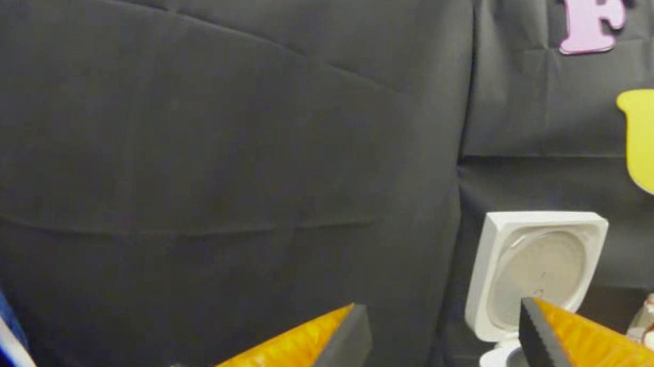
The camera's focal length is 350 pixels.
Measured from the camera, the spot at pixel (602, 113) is 69.5 cm away.
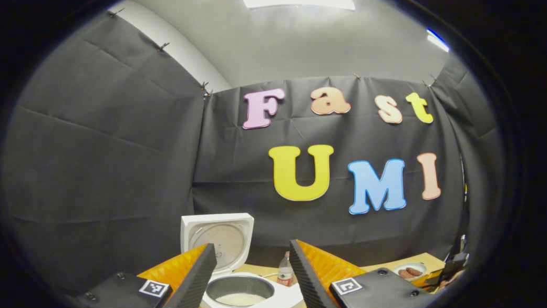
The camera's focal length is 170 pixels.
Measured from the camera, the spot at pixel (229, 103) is 123.1 cm away.
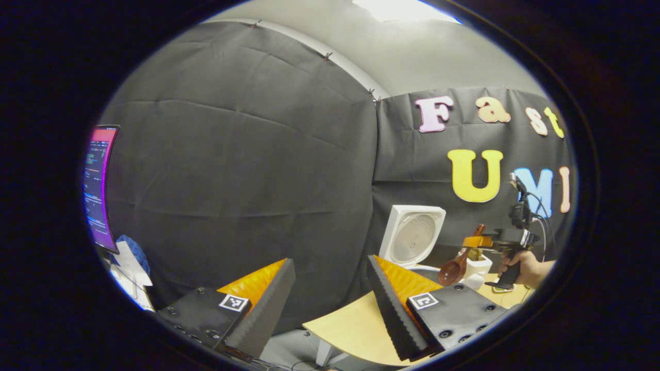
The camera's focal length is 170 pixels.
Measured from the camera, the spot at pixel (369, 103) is 124.5 cm away.
